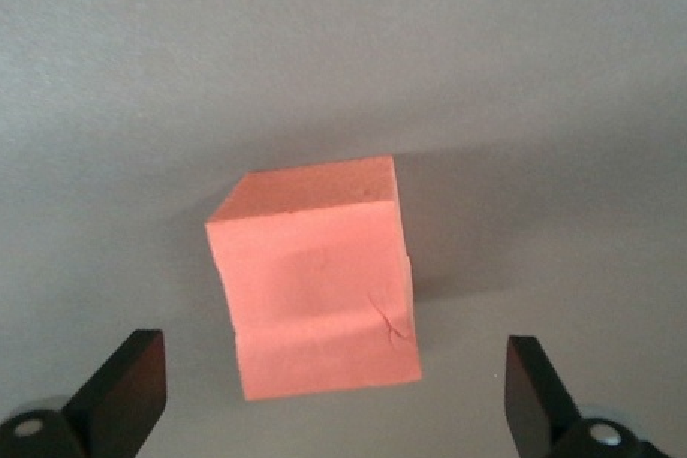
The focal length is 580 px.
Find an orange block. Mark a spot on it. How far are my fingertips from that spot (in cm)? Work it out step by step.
Where the fingertips would meet: pixel (336, 367), depth ≈ 16.4 cm
Orange block: pixel (306, 240), depth ≈ 17.6 cm
Ahead = object depth - fingertip depth = 17.6 - 16.4 = 1.2 cm
Right of the fingertips ≈ -1.0 cm
Down from the fingertips ≈ -3.5 cm
Total distance = √(ahead² + right² + down²) = √(1.2² + (-1.0)² + (-3.5)²) = 3.8 cm
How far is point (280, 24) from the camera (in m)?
0.220
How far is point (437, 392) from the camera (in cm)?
25.2
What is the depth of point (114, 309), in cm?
24.7
